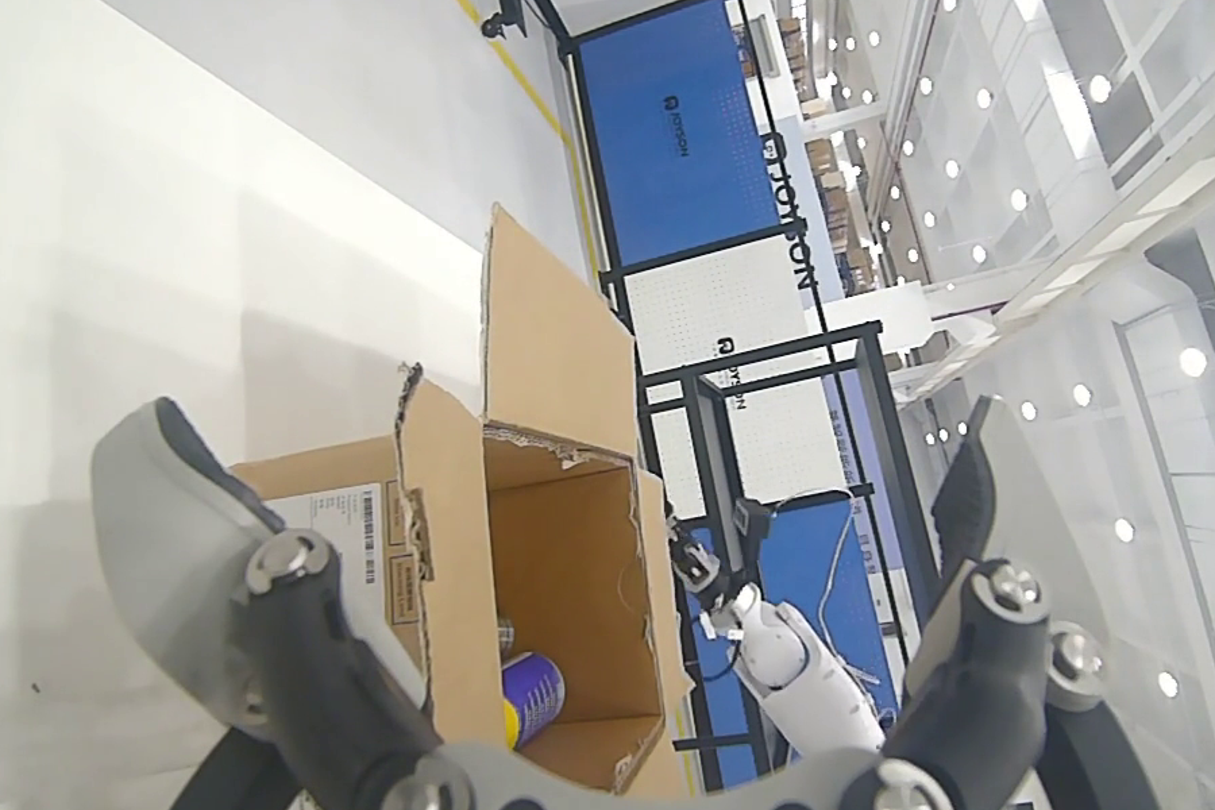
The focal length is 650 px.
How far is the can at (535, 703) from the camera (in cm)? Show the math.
Physical span ≈ 6.3 cm
Endpoints: (529, 654), (540, 734)
Span in the image = √((540 - 529)² + (734 - 654)²) = 81 px
Depth = focal length × physical span / span in the image = 650 × 6.3 / 81 = 50.6 cm
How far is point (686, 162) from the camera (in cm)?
357.4
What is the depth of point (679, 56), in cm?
366.6
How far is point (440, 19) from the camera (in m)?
2.31
